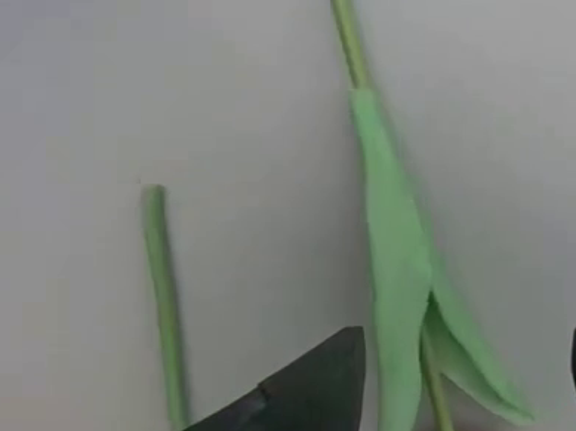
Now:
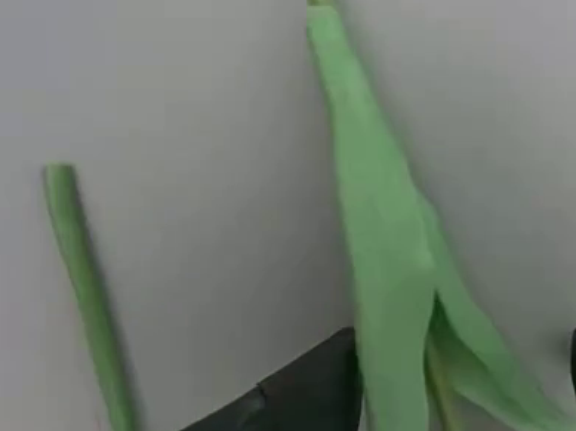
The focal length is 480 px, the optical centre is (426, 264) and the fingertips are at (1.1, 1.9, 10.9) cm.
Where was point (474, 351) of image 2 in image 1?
[461, 343]
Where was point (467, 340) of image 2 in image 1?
[456, 334]
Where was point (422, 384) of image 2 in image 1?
[418, 370]
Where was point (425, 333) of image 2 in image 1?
[420, 327]
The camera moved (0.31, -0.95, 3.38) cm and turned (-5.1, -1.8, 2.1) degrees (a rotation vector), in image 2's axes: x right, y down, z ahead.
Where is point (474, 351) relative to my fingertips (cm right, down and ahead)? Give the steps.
In image 1: (461, 343)
Lens distortion: small
Corrected for the turn = (461, 343) rotated by (5.1, 1.8, -2.1) degrees = (478, 298)
Shift in y = 298 - 351 = -53 px
Pixels from centre = 298 - 264 = 34 px
Depth = (focal length · move down - pixels from centre · move ahead) / shift = (480 · (-0.95) - 34 · 3.38) / (-53) = (-456 - 114.92) / (-53) = -570.92 / (-53) = 10.8 cm
Right of the camera = (x - centre x) · depth / focal length = (474 - 426) · 10.8 / 480 = 1.1 cm
Down from the camera = (y - centre y) · depth / focal length = (351 - 264) · 10.8 / 480 = 2.0 cm
Offset = (right, down, depth) - fingertips = (1.1, 2.0, 10.8) - (1.1, 1.9, 10.9) = (0.0, 0.1, -0.1) cm
Between the fingers? yes
